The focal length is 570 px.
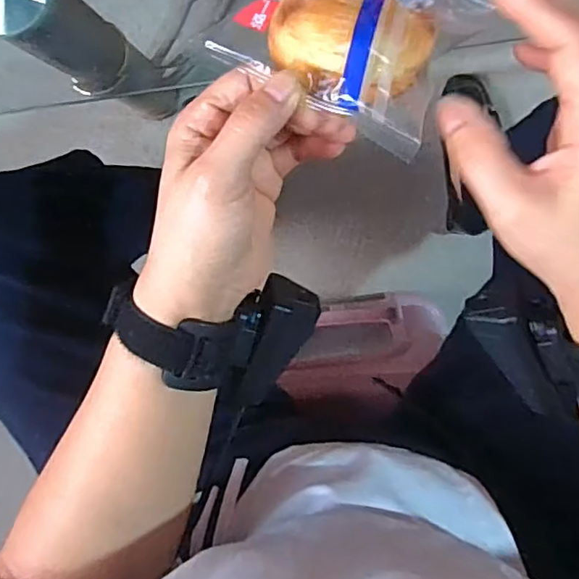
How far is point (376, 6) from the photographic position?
0.244 meters

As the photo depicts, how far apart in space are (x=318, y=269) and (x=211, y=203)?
65.0cm

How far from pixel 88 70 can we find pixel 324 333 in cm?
53.3

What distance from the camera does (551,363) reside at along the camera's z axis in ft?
1.037

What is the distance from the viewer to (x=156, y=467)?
31.3 centimetres

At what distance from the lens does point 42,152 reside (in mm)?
888

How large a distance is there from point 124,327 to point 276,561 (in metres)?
0.124

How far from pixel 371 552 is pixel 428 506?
0.291ft

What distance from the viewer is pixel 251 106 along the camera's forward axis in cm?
23.1

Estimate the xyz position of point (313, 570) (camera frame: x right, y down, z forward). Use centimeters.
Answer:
(0.8, 11.5, 27.8)

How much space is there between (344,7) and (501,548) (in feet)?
1.018

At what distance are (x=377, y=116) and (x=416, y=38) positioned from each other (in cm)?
5.2

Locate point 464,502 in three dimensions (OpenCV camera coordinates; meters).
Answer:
(0.102, 0.120, 0.388)

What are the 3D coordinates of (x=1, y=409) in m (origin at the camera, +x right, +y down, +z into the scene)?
(-0.234, 0.091, 0.470)

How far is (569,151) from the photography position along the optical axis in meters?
0.243

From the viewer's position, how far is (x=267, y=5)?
0.805 ft

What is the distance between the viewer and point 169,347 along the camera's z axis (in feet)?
0.904

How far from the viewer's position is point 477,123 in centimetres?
25.4
